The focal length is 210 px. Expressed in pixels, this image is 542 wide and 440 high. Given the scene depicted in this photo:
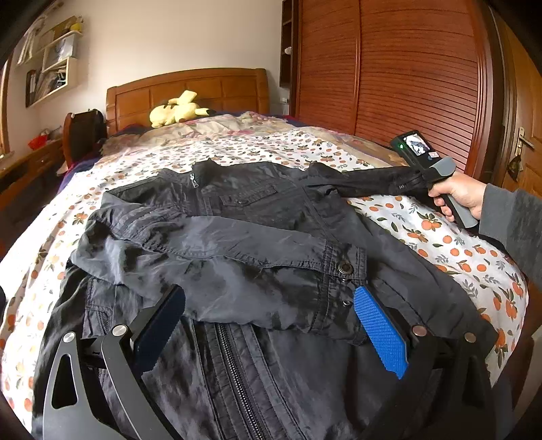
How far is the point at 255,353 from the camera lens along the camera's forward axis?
0.526 feet

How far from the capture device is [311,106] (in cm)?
135.7

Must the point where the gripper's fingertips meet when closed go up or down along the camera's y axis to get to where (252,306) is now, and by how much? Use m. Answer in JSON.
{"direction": "down", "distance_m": 0.039}

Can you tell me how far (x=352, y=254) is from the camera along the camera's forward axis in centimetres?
23.5

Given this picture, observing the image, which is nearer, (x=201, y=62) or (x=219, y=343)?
(x=219, y=343)

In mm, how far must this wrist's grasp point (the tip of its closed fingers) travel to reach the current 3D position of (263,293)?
70

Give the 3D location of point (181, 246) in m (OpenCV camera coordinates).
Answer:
(-0.128, 0.029, 0.279)

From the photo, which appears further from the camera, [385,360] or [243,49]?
[243,49]

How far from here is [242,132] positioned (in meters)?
1.15

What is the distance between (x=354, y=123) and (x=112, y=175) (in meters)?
1.21

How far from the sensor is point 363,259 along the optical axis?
0.23m

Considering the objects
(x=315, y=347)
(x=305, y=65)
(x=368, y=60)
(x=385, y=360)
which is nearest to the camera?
(x=385, y=360)

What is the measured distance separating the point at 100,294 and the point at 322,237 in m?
0.33

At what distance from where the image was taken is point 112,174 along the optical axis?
58.5cm

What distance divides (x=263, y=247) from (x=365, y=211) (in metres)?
0.26

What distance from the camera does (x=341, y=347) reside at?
6.14 inches

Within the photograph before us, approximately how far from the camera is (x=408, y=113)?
0.69 m

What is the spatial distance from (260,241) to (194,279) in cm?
9.4

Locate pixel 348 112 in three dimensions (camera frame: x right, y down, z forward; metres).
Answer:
(0.459, -0.673, 1.040)

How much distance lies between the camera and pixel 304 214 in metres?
0.35

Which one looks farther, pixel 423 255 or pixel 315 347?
pixel 423 255

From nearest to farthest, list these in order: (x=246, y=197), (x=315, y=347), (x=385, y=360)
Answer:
(x=385, y=360)
(x=315, y=347)
(x=246, y=197)

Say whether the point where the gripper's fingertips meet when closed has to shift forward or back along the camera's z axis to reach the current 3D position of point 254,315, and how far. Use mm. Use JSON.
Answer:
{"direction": "forward", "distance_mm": 46}

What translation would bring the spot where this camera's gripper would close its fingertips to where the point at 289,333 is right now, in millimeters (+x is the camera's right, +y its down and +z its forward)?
(18, 64, 42)

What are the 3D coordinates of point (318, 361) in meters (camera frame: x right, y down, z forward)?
(0.041, 0.115, 0.148)

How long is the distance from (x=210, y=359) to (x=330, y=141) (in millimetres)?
825

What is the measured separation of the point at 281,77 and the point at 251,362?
7.449 feet
